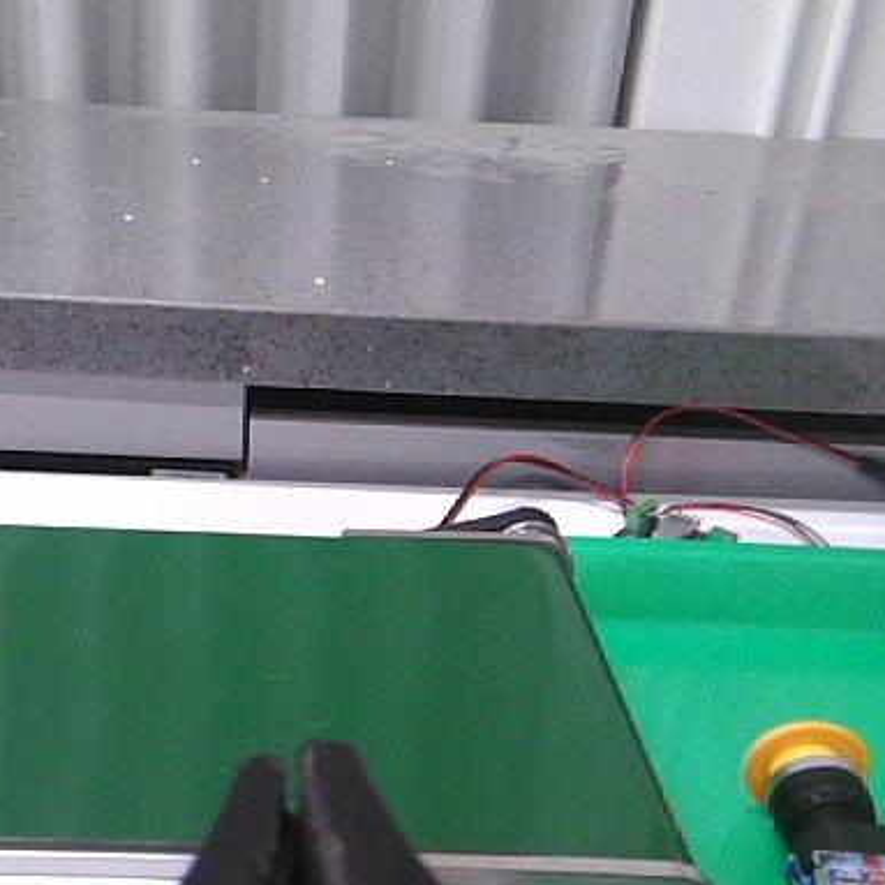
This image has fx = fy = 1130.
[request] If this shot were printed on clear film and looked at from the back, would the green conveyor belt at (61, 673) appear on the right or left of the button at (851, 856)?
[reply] Right
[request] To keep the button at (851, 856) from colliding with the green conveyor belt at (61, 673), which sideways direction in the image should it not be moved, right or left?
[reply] Left
